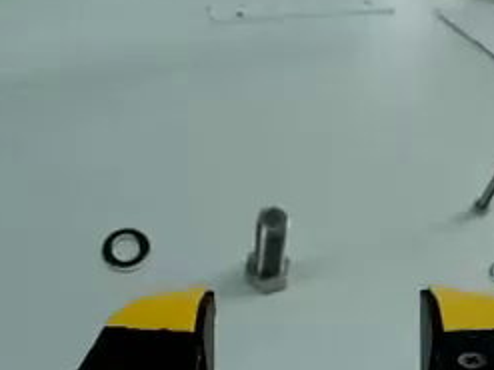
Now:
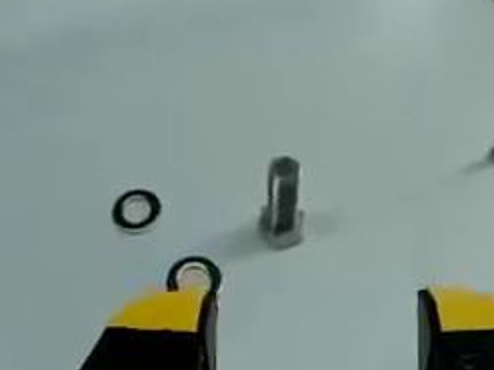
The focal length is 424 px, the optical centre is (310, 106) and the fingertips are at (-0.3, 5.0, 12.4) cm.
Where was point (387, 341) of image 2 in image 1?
out of view
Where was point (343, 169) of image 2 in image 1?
[329, 216]
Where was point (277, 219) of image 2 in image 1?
[263, 265]
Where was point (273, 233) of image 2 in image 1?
[259, 277]
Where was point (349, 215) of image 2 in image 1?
[335, 260]
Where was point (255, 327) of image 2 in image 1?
[245, 363]
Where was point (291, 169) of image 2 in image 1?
[279, 219]
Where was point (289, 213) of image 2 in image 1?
[275, 260]
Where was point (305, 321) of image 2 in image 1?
[290, 361]
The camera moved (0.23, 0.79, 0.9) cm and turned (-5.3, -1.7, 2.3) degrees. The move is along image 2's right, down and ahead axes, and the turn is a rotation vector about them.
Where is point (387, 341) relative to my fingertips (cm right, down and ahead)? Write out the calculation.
In image 1: out of view, so can't triangulate
Depth ≈ 22.6 cm
Right of the camera ≈ 4.6 cm
Down from the camera ≈ 14.2 cm
From the fingertips = (right, down, depth) − fingertips = (4.6, 14.2, 22.6) − (-0.3, 5.0, 12.4) = (4.9, 9.2, 10.2) cm
Between the fingers? no
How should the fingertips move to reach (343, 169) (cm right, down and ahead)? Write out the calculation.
In image 1: (329, 216)
Lens distortion: small
With the camera's turn undone = (329, 216) rotated by (5.3, 1.7, -2.3) degrees = (345, 174)
Shift in y = 174 − 169 = 5 px, too small to triangulate
Depth ≈ 32.5 cm
Right of the camera = (x − centre x) × depth ÷ focal length = (343 − 310) × 32.5 ÷ 424 = 2.5 cm
Down from the camera = (y − centre y) × depth ÷ focal length = (169 − 106) × 32.5 ÷ 424 = 4.8 cm
From the fingertips = (right, down, depth) − fingertips = (2.5, 4.8, 32.5) − (-0.3, 5.0, 12.4) = (2.8, -0.2, 20.1) cm
Between the fingers? no
